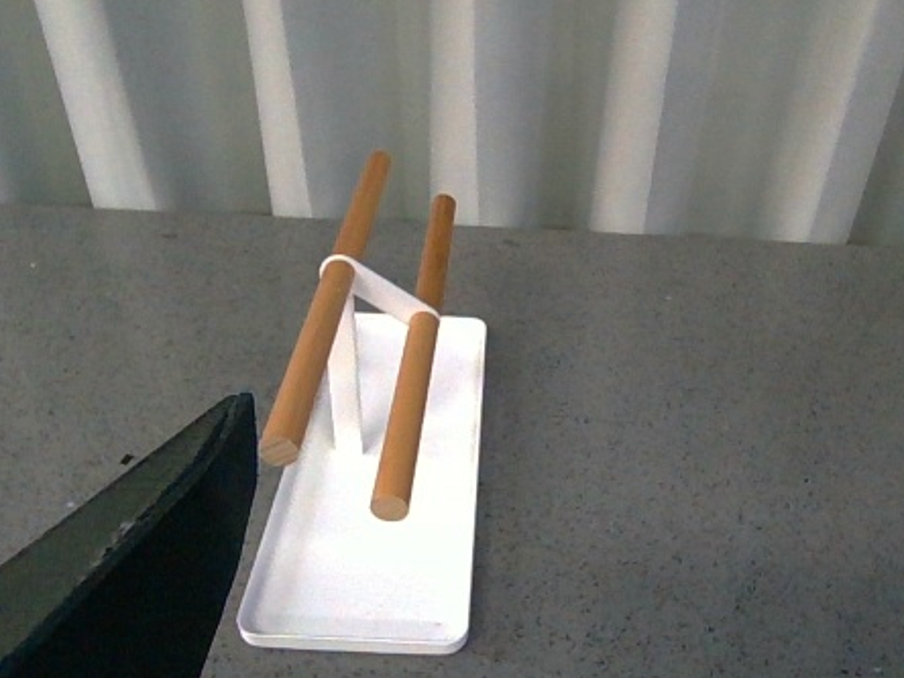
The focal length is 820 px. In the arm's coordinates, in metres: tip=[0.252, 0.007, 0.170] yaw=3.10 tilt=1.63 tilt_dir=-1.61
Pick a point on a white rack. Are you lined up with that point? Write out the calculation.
White rack: pixel (367, 573)
Spot straight below the gripper: below the picture
Error right in the picture ≈ -0.072 m
Error up in the picture ≈ 0.207 m
Picture right, in the arm's axes = (cos(yaw), sin(yaw)) = (cos(3.10), sin(3.10)) = (-0.999, 0.042)
Picture up, in the arm's axes = (-sin(yaw), cos(yaw)) = (-0.042, -0.999)
Move = error right * picture right + error up * picture up = -0.072 * (-0.999, 0.042) + 0.207 * (-0.042, -0.999) = (0.063, -0.210) m
New position = tip + move = (0.252, 0.007) + (0.063, -0.210) = (0.315, -0.203) m
Distance to move = sqrt(0.063^2 + (-0.210)^2) = 0.219 m
Lined up (within 0.02 m)? 0.219 >= 0.02, so no
